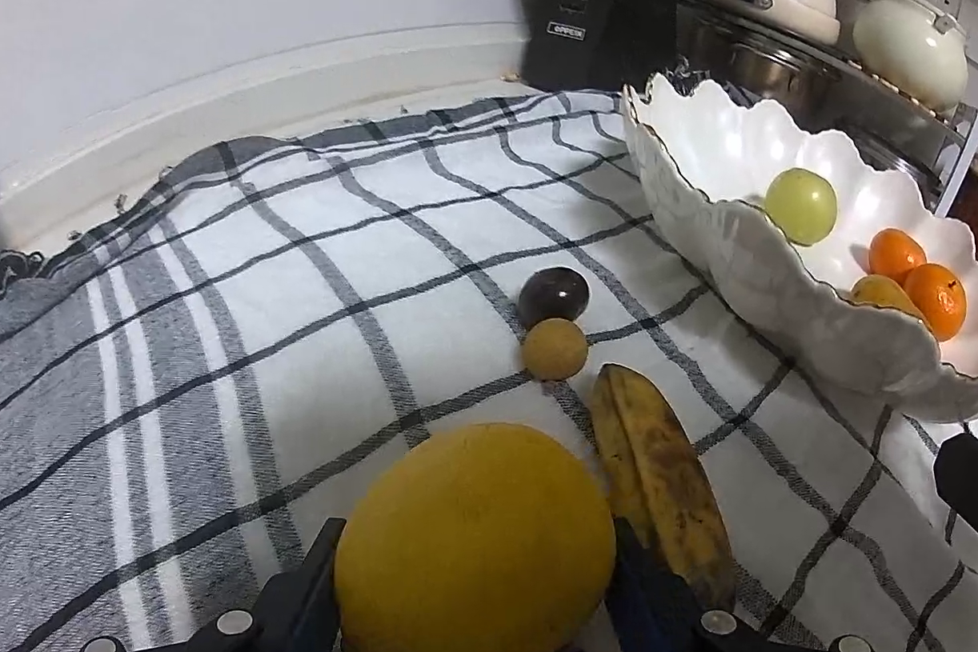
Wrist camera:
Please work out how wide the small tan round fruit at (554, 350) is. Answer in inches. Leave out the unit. 0.9
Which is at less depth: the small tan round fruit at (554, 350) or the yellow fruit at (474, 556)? yellow fruit
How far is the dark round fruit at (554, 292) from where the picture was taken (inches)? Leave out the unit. 7.0
